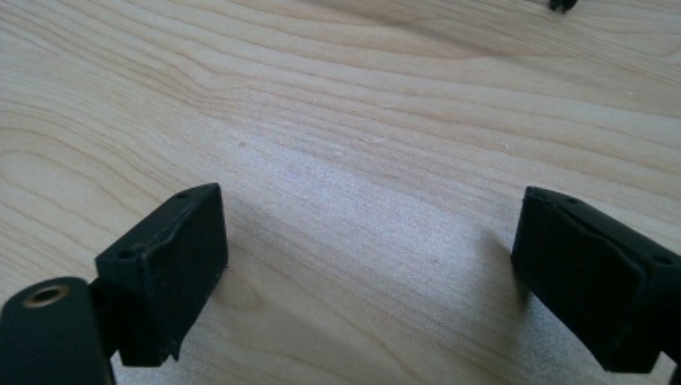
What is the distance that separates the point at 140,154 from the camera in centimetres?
11.6

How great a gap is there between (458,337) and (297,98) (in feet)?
0.306

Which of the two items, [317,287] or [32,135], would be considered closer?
[317,287]

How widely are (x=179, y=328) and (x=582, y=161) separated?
0.128 metres

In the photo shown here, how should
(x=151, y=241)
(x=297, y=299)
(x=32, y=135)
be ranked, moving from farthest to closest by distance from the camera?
1. (x=32, y=135)
2. (x=297, y=299)
3. (x=151, y=241)

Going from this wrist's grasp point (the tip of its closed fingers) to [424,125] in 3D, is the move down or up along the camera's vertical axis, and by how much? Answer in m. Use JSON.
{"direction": "up", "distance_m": 0.030}

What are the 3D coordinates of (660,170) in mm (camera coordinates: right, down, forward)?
(106, -7, 114)

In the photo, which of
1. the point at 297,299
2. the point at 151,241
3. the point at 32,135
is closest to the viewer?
the point at 151,241

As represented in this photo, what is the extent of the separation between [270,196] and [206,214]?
0.102ft

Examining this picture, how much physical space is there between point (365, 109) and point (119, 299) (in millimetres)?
94

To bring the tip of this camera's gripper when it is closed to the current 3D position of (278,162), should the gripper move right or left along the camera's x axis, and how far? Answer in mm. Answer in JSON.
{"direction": "left", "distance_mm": 29}

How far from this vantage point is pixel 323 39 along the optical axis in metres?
0.141

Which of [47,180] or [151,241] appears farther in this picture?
[47,180]

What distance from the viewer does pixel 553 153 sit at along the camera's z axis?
0.117 m

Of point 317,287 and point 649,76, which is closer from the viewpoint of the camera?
point 317,287

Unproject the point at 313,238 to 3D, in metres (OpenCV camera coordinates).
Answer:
(-0.008, 0.014, 0.103)

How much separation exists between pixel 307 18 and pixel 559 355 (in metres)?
0.147

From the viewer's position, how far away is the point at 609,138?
0.120 meters

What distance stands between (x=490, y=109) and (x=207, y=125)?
0.101 meters

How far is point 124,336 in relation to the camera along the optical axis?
6.2cm

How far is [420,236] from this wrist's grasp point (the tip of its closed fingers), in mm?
19

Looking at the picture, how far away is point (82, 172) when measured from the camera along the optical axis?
4.46 inches

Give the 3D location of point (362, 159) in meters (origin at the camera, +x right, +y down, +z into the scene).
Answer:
(0.007, -0.011, 0.116)

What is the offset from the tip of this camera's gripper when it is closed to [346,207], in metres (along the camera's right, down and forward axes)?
(-0.007, -0.002, -0.004)

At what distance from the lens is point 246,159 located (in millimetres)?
116

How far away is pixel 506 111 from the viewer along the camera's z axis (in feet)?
0.410

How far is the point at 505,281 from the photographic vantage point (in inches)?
3.85
